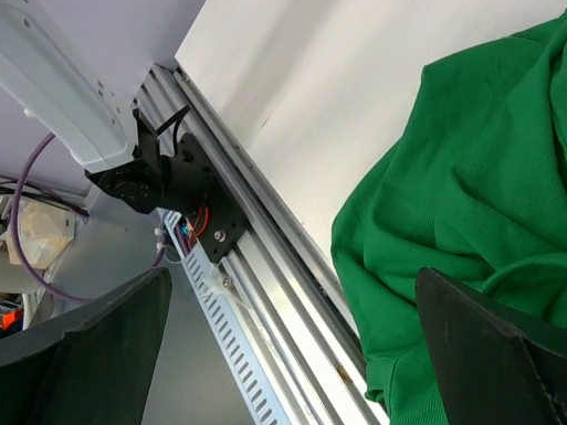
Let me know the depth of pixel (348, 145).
The z-distance from the camera to pixel (348, 145) is 16.3 in.
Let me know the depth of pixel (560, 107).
The z-distance from the camera to pixel (560, 107) is 10.2 in.
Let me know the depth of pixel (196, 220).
The z-distance from the camera to pixel (196, 220) is 21.4 in.
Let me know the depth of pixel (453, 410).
The z-distance from the camera to pixel (453, 410) is 4.5 in.
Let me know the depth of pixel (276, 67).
The z-distance from the camera to pixel (276, 67) is 20.3 in.
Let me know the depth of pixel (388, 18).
The z-distance from the camera to pixel (388, 18) is 16.3 in.
